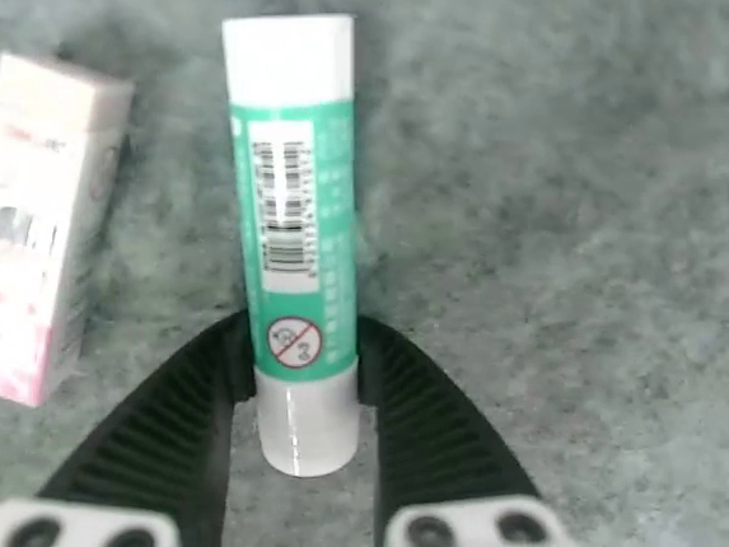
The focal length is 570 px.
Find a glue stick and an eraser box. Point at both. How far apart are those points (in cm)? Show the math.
Glue stick: pixel (291, 191), depth ≈ 9.1 cm
Eraser box: pixel (37, 223), depth ≈ 9.4 cm
Gap across the image ≈ 4.2 cm
Depth gap = 9.4 - 9.1 = 0.3 cm
Distance = sqrt(gap across the image^2 + depth gap^2) = sqrt(4.2^2 + 0.3^2) = 4.2 cm
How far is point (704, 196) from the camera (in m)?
0.11
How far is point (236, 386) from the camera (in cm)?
11.1
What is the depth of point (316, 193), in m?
0.09
